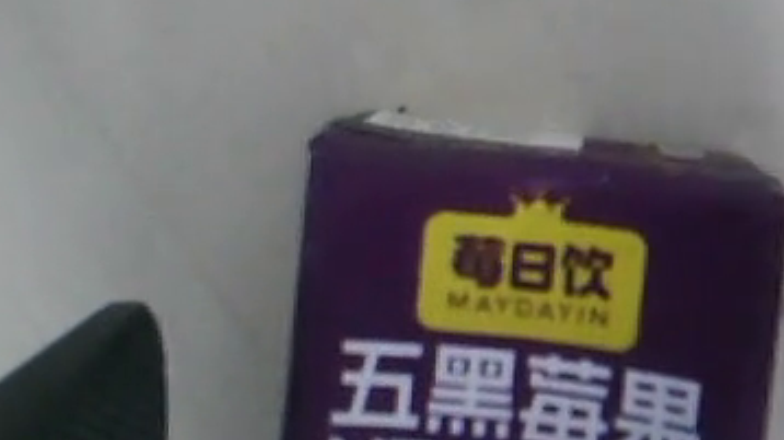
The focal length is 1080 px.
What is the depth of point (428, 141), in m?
0.112
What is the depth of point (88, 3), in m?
0.144
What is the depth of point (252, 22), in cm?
14.3
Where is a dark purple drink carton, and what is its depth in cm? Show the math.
Position in the image: (531, 401)
Edge pixels: (290, 384), (762, 433)
Size in pixels = √((762 − 290)² + (433 − 384)²) = 475 px
Actual size ≈ 4.8 cm
Depth = focal length × actual size ÷ size in pixels = 1080 × 4.8 ÷ 475 = 10.9 cm
